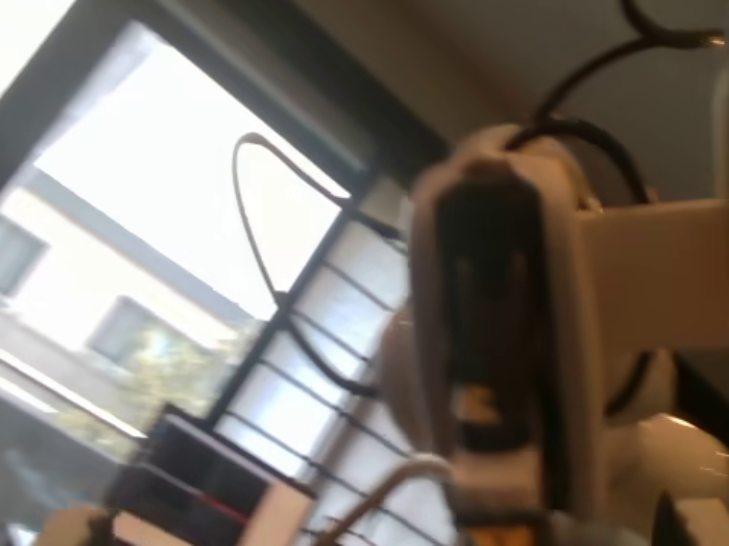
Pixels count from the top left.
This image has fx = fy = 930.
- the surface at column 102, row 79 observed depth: 2874 millimetres
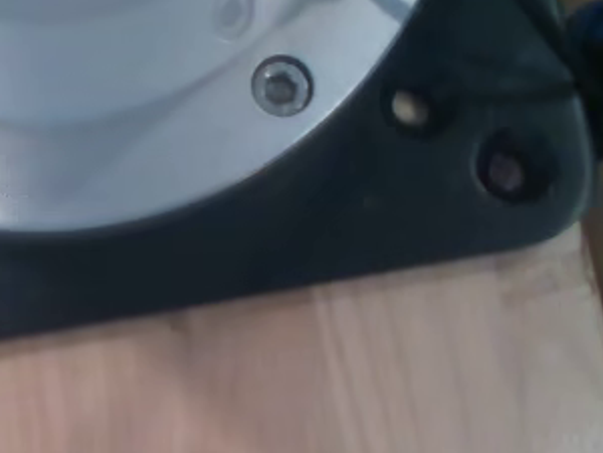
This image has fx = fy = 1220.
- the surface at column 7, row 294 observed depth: 176 millimetres
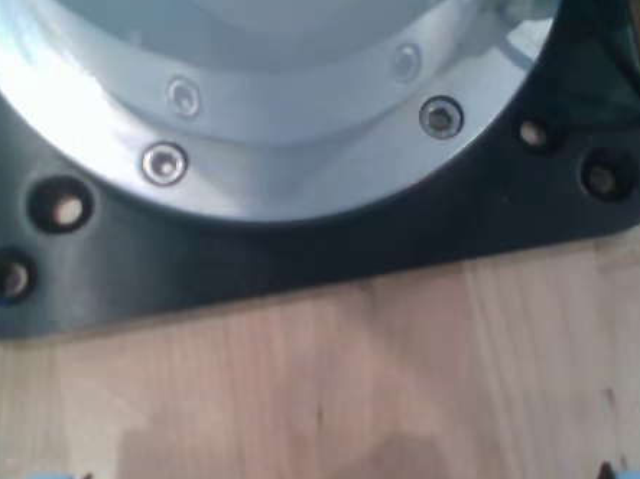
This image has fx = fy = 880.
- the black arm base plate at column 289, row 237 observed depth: 182 millimetres
